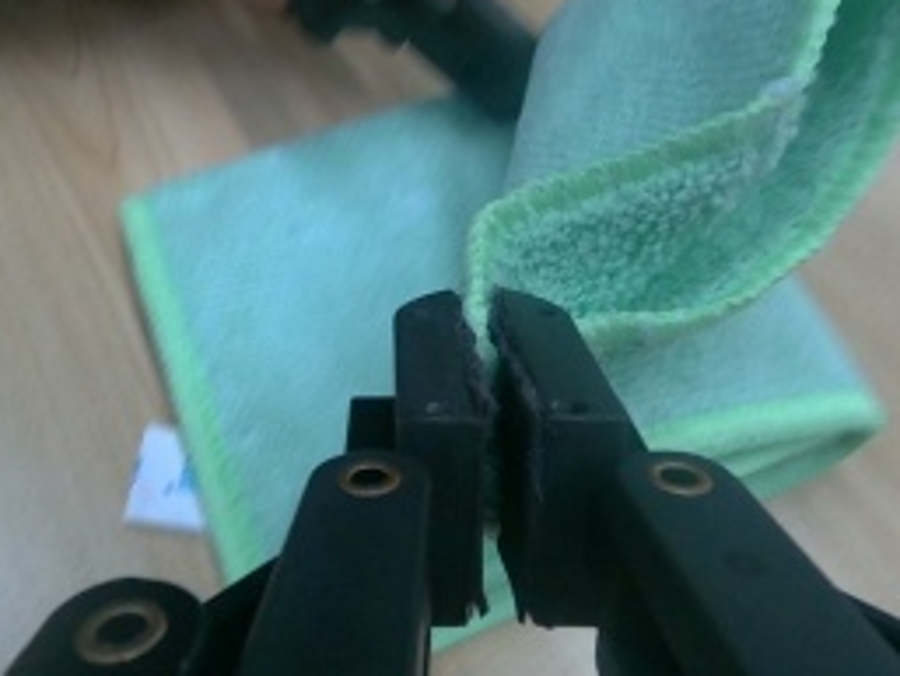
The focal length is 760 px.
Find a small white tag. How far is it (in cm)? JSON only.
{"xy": [166, 481], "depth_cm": 16.5}
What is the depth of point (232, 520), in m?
0.16
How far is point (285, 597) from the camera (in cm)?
5.7
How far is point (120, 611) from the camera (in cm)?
5.8
